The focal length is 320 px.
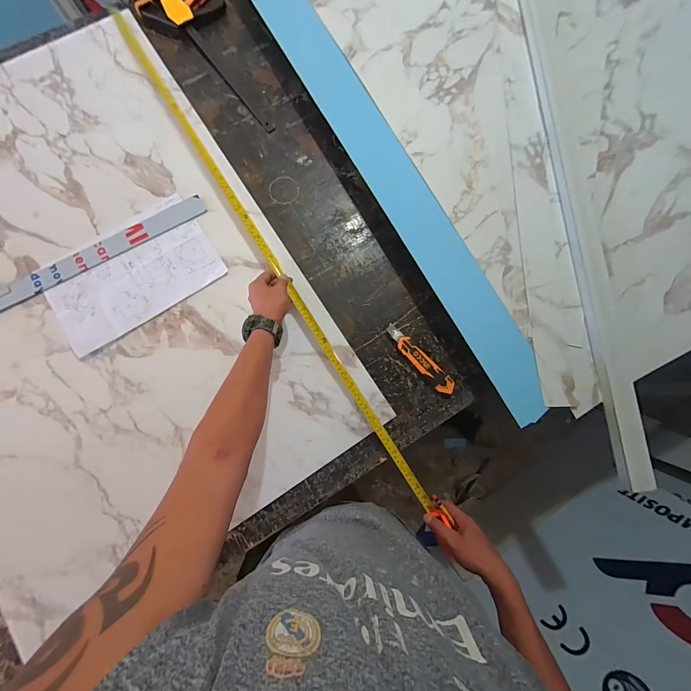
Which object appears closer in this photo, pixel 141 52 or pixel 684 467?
pixel 141 52

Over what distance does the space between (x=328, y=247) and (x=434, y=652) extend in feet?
2.09

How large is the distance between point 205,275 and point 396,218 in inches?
16.83

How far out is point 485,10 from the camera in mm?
804

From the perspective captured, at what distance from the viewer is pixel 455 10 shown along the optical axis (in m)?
0.80

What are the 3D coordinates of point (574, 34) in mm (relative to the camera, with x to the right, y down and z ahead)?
(579, -788, 799)

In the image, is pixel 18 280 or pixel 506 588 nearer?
pixel 506 588

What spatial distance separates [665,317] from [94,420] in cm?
119.1

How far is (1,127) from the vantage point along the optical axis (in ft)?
2.23

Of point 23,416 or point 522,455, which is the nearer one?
point 23,416

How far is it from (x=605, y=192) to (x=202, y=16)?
1.04 meters

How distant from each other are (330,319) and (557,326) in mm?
476

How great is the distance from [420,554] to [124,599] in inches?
12.82

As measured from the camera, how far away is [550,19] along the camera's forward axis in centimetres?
80.5

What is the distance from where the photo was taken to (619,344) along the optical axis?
63.3 cm

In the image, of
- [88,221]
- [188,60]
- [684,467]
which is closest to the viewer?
[88,221]

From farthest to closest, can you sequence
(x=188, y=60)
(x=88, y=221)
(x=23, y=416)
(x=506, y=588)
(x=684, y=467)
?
1. (x=684, y=467)
2. (x=188, y=60)
3. (x=88, y=221)
4. (x=23, y=416)
5. (x=506, y=588)

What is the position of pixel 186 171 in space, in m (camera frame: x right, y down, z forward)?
(-0.342, -0.376, 0.681)

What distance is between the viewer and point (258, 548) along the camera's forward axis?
58.7 cm

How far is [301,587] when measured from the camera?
0.29 m

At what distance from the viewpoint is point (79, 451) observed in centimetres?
60.0

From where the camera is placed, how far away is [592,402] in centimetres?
64.6

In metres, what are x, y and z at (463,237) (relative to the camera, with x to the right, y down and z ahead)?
(0.260, -0.238, 0.698)
